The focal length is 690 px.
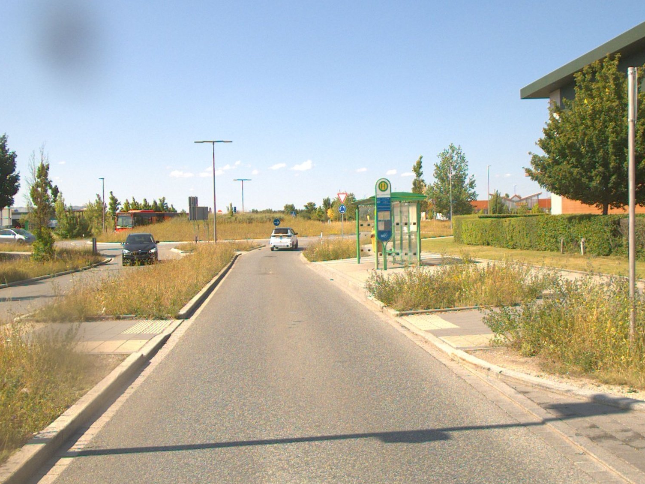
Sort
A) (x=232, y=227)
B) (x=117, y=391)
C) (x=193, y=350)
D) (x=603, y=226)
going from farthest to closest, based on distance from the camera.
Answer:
1. (x=232, y=227)
2. (x=603, y=226)
3. (x=193, y=350)
4. (x=117, y=391)

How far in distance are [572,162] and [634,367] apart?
18.7 metres

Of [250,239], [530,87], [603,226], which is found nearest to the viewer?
[603,226]

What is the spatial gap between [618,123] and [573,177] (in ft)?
8.12

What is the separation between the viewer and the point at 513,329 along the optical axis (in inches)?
337

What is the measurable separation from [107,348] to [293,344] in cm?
247

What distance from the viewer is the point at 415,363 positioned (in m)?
8.20

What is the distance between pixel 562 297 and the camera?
8581 mm

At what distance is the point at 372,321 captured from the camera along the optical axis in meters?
12.0

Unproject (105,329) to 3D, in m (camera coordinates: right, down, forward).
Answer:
(-3.49, 1.34, 11.13)

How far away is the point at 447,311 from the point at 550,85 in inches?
1248

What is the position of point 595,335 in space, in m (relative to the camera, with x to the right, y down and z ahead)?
(3.10, 1.01, 7.88)

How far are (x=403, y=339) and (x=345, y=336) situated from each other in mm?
885

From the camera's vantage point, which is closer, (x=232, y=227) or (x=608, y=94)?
(x=608, y=94)

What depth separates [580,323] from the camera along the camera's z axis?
783cm

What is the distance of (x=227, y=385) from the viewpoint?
7.08 metres

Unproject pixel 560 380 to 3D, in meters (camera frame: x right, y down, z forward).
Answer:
(2.34, 1.30, 6.84)

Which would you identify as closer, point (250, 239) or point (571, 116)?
point (571, 116)

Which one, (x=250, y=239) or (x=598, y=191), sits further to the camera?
(x=250, y=239)

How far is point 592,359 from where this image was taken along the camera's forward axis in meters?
7.23

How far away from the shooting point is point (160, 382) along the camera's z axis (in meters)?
7.13

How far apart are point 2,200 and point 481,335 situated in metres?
40.8

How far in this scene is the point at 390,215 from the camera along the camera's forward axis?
28.7 metres
